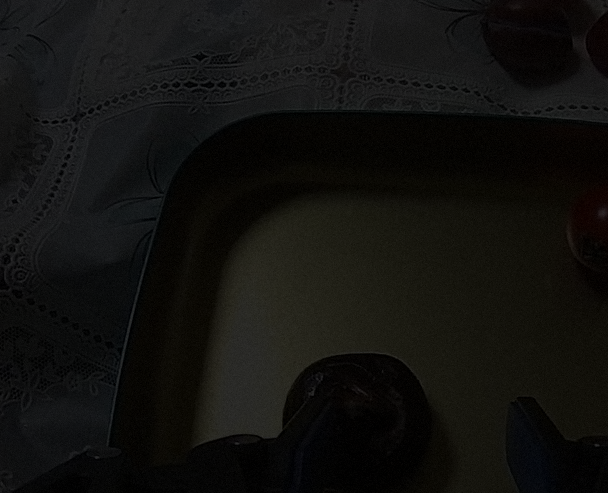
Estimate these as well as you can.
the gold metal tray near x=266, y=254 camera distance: 9.3in
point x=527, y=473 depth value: 4.3in
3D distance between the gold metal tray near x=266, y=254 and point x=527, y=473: 5.7in
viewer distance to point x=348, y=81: 10.1in
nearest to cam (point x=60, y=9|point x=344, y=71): Point x=344, y=71
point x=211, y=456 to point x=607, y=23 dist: 10.0in
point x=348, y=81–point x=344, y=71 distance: 0.2in
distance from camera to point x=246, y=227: 9.5in
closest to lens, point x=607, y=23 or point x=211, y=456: Point x=211, y=456
